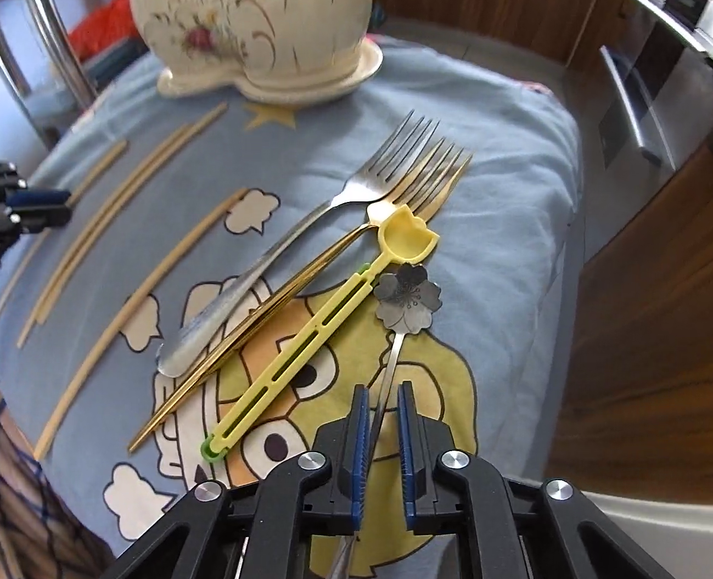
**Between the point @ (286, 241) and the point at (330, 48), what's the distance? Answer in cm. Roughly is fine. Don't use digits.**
Twelve centimetres

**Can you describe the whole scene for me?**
A table covered with a blue cartoon-print cloth holds wooden sticks, silver and gold-coloured forks, a yellow plastic utensil and a metal utensil with a flower-shaped head. A cream-coloured pot on a matching saucer sits at the back. Black gripper jaws come in from the bottom, and there are brown wooden panels on the right.

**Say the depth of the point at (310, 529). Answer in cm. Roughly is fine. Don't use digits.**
Six centimetres

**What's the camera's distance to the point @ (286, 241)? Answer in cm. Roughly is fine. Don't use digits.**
Fifteen centimetres

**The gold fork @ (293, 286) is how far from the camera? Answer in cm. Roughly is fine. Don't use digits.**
Fourteen centimetres

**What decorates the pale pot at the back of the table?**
It has a painted floral design with curling lines.

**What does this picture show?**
A black gripper is reaching over a cloth-covered table where forks, wooden sticks and other utensils are laid out.

